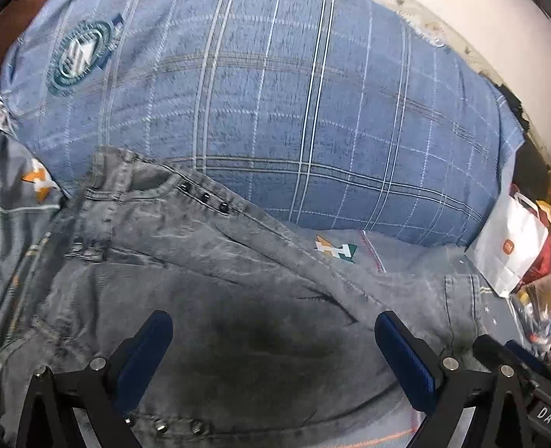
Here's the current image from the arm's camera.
**Question:** Would the spot at (x=344, y=372) be farther from the viewpoint than the spot at (x=372, y=116)? Write 1 for yes and 0 for no.
**Answer:** 0

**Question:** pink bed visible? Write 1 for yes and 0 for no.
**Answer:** 0

**Question:** How far does the large blue plaid pillow at (x=273, y=112) sit from the spot at (x=411, y=362)?
**Answer:** 33.2 cm.

